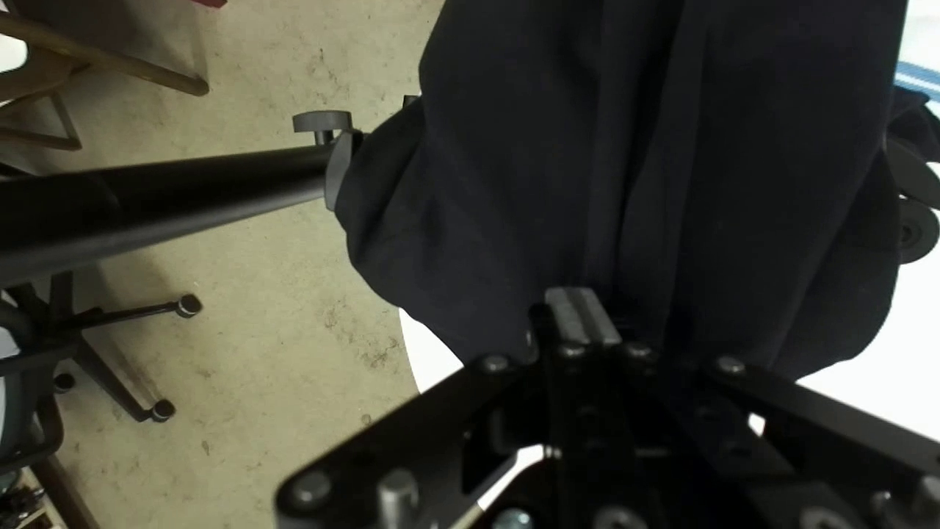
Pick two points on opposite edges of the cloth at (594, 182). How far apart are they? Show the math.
Physical size ≈ 20.7 cm
Edges: (346, 177), (894, 190)
Apparent size = √((894 − 346)² + (190 − 177)²) = 548 px
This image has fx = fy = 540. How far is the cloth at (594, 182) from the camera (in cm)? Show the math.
Depth = focal length × physical size / apparent size = 540 × 20.7 / 548 = 20.4 cm
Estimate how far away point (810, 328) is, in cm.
18.7
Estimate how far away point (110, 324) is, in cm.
148.3
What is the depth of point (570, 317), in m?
0.149
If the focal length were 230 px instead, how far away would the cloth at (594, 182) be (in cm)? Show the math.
Depth = focal length × physical size / apparent size = 230 × 20.7 / 548 = 8.7 cm
